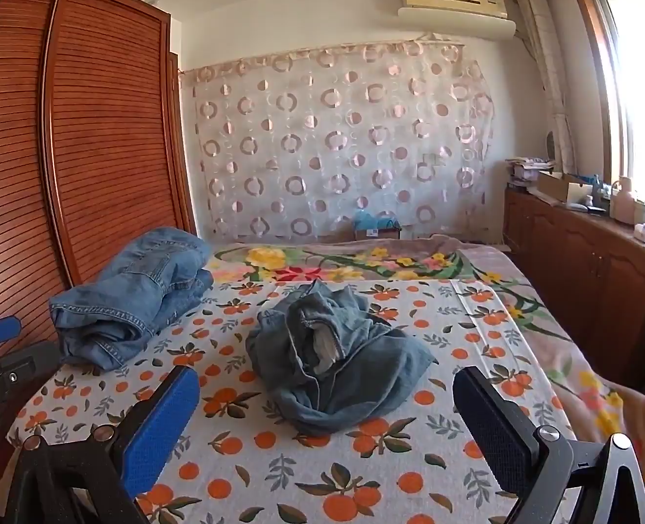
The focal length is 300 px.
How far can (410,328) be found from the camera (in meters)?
0.423

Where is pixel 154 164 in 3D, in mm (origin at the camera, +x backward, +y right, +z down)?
(-1138, -731, -437)

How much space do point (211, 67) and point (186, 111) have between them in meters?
0.402

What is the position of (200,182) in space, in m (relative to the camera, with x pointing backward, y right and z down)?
(-2.234, -0.967, -0.647)

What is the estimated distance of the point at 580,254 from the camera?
114.7 centimetres

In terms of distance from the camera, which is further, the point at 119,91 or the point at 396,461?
the point at 119,91

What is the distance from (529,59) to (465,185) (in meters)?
1.292

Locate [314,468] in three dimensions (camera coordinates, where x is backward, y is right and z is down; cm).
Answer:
(-23.0, -0.8, 18.7)

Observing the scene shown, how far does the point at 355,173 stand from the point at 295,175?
43.6cm

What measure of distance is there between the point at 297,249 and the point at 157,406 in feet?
4.881

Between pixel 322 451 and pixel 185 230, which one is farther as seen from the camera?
pixel 185 230

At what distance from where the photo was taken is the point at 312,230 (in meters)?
2.292

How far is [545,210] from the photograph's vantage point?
1.461 meters

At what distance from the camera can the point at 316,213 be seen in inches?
88.33

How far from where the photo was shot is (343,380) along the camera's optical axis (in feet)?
0.883

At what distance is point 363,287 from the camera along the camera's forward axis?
1.804ft

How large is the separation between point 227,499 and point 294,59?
2.356 m

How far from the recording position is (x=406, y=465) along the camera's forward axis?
0.222 m

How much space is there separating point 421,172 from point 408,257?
0.964 m

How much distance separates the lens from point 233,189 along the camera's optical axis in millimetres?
2241

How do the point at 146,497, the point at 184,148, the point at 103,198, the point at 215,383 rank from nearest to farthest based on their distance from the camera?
1. the point at 146,497
2. the point at 215,383
3. the point at 103,198
4. the point at 184,148

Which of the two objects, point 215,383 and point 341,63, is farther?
point 341,63

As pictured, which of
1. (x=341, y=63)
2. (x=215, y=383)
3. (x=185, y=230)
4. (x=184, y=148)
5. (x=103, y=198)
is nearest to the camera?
(x=215, y=383)
